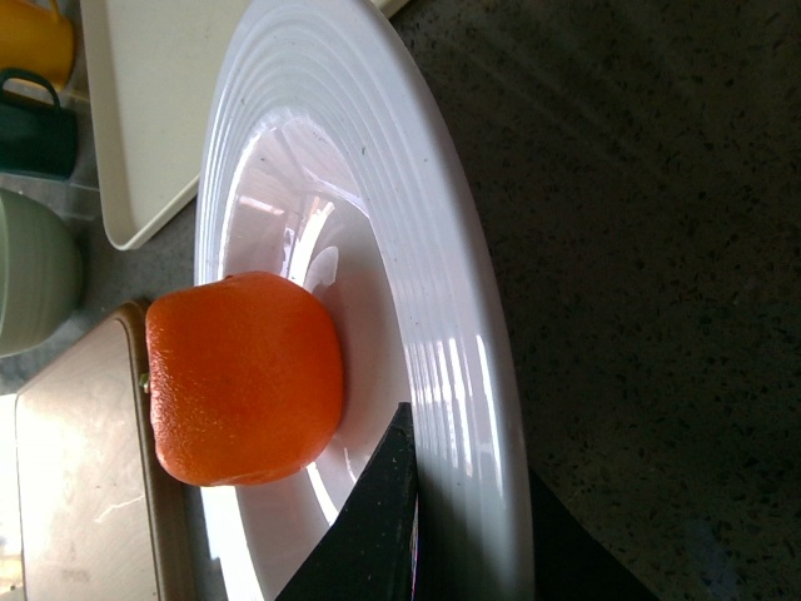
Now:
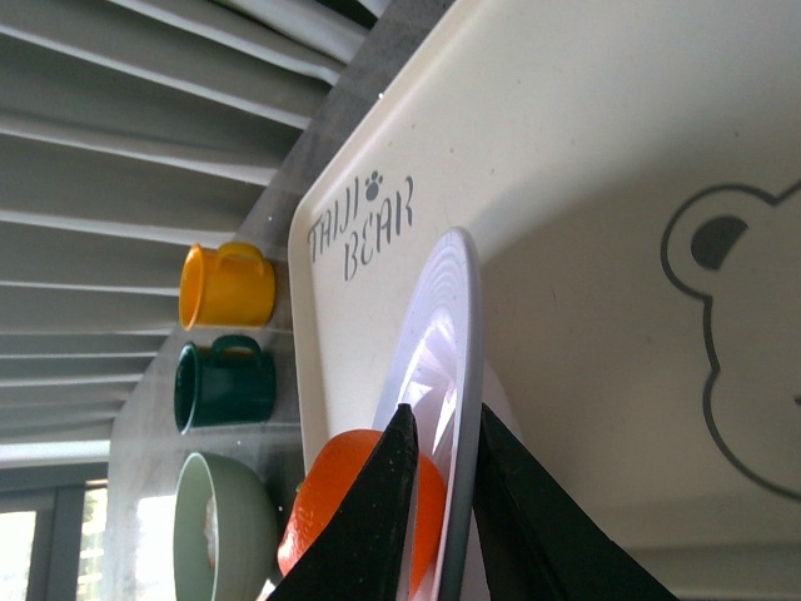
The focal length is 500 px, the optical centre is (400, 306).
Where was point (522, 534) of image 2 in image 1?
on the gripper
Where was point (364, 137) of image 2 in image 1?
out of view
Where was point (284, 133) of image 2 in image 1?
out of view
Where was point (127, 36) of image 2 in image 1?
out of view
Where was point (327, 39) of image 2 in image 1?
out of view
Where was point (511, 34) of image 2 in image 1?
out of view
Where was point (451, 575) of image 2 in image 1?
on the gripper
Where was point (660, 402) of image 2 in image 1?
out of view
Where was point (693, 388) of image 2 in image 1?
out of view
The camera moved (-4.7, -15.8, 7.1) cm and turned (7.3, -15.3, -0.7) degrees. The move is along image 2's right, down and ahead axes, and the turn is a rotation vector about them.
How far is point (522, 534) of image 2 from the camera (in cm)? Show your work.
In image 1: it moves with the camera, so can't triangulate
Estimated depth ≈ 6.9 cm
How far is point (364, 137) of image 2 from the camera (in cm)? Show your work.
In image 1: out of view, so can't triangulate
Estimated depth ≈ 32.0 cm
